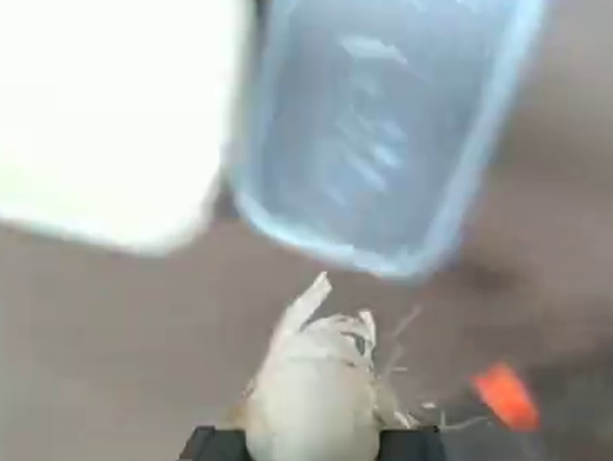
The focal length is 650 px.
(1) Give a pixel on the pale garlic bulb, and its distance along the optical axis in centimeters. If it isn't there, say "NOT_FOUND".
Solution: (312, 429), 12.4 centimetres
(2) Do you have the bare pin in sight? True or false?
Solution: false
(3) Give me the direct distance from the spot at pixel (288, 295) to the spot at pixel (453, 200).
Solution: approx. 10.4 centimetres
